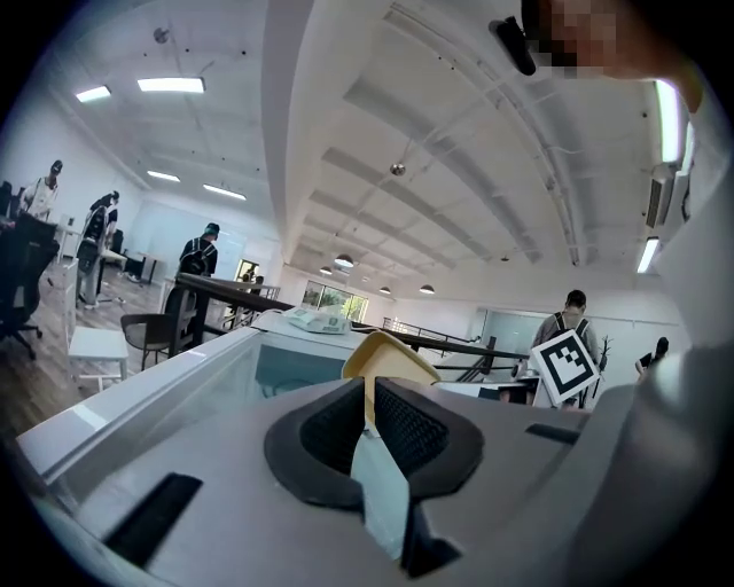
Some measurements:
Quick check: how far is the point at (322, 171) from the point at (303, 275)?
A: 6.7 metres
B: 3.6 metres
Answer:
B: 3.6 metres
camera distance: the point at (303, 275) less than the point at (322, 171)?
A: Yes
B: No
Answer:
B: No
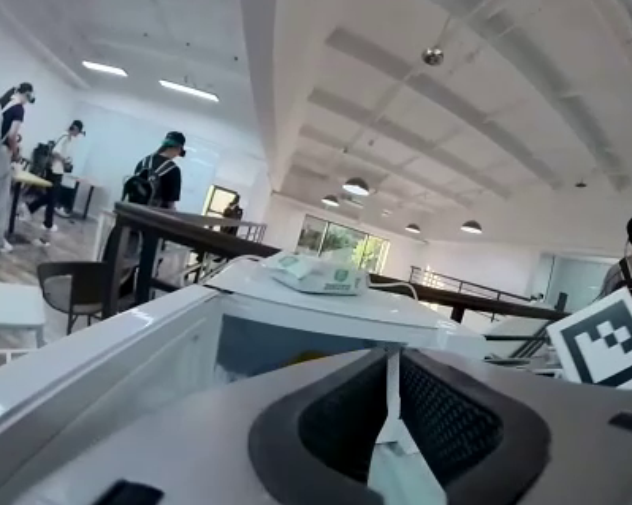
Quick check: how far is the point at (331, 181) from the point at (238, 141)?
A: 1.3 metres
B: 2.6 metres
C: 0.7 metres
Answer:
B: 2.6 metres
camera distance: the point at (331, 181) less than the point at (518, 276)?
A: No
B: Yes
Answer:
A: No
